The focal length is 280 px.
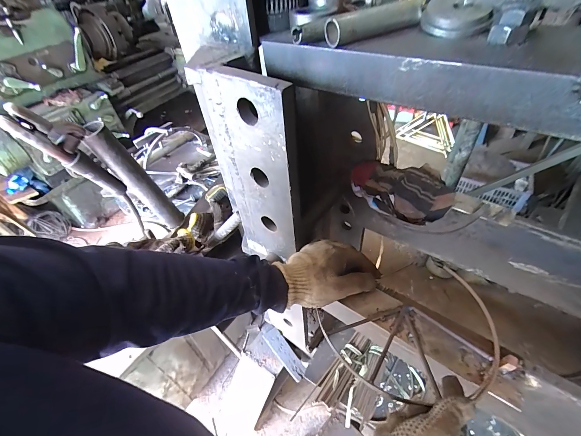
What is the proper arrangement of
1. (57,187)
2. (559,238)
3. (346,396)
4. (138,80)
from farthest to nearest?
(138,80) > (57,187) > (346,396) > (559,238)

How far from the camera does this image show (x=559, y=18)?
242 millimetres

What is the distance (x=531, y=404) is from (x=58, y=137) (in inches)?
30.79

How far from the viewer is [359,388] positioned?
2.530 feet

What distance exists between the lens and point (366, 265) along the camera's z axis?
1.341 feet

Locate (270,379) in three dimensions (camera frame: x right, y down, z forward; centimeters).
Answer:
(-8.5, 67.9, 117.3)

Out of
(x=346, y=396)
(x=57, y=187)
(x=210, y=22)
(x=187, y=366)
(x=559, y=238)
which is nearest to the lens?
(x=210, y=22)

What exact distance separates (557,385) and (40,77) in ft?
7.852

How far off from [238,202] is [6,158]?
174.9 cm

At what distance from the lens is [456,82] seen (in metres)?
0.253

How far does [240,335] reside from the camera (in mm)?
1266

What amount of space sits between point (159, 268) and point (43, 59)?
1.988 meters

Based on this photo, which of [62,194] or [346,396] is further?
[62,194]

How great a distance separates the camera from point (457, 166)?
1.079 m

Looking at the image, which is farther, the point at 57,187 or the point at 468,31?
the point at 57,187

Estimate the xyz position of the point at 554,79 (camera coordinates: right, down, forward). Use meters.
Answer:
(0.203, -0.107, 0.214)

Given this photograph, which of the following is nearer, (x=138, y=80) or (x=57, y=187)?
(x=57, y=187)

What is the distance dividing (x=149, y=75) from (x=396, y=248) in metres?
2.158

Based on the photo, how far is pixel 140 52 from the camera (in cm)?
208.0

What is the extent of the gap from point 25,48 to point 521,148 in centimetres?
332.1

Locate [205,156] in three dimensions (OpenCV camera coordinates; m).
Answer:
(-0.288, -0.206, 0.942)

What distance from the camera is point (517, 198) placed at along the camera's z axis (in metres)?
1.525

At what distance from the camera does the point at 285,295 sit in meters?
0.369
